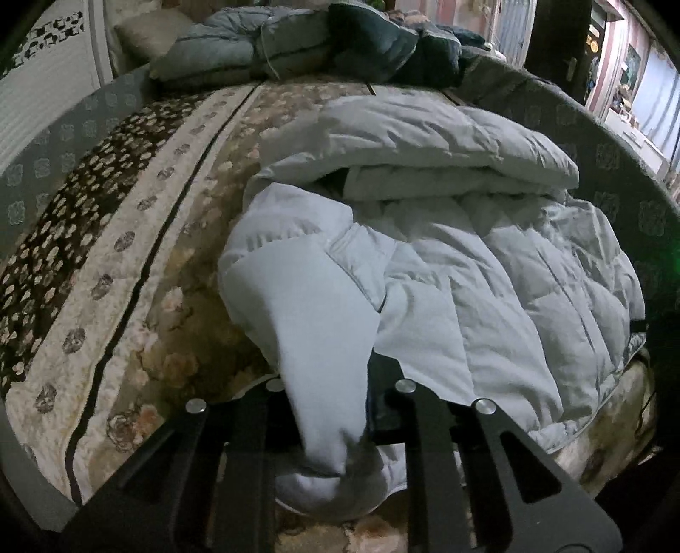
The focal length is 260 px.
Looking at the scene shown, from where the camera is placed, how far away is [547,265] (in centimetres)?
23.5

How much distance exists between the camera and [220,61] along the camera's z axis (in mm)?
825

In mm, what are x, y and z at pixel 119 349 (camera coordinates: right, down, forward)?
(-278, 98, 241)

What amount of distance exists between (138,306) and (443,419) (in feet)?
1.200

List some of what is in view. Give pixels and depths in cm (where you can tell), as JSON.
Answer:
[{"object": "floral bedspread", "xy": [161, 238], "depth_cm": 35.0}, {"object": "white cabinet", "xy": [46, 97]}]

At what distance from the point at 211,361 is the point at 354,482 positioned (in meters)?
0.218

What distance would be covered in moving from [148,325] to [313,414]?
0.300 m

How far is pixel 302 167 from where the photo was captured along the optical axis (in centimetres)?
27.3

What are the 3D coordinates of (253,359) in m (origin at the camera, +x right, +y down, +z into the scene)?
(-0.083, 0.086, 0.244)

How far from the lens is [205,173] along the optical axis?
0.449m

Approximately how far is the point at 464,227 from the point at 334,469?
292 millimetres

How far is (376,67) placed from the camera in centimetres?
79.1

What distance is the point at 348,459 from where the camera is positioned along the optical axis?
0.067 meters

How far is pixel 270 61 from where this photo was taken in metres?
0.864

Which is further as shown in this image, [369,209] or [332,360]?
[369,209]

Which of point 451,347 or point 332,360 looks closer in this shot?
point 332,360

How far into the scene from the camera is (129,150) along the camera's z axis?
585mm

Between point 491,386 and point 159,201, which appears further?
point 159,201
